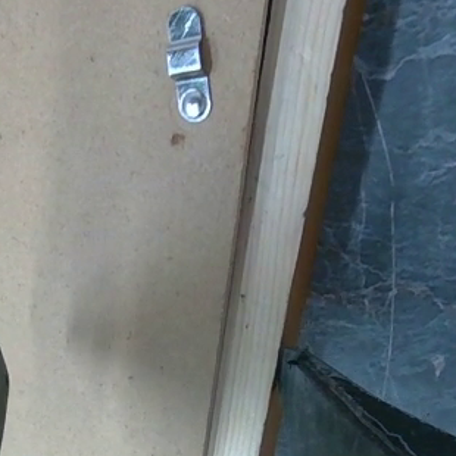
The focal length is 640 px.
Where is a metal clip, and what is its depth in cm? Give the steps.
Pixel: (184, 55)
Edge pixels: (180, 10), (194, 122)
Size in the image = √((194 − 180)² + (122 − 10)²) = 113 px
True size ≈ 2.6 cm
Depth = focal length × true size / size in the image = 640 × 2.6 / 113 = 14.7 cm
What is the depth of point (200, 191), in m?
0.157
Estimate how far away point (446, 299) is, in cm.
14.6
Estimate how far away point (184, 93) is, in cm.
15.2
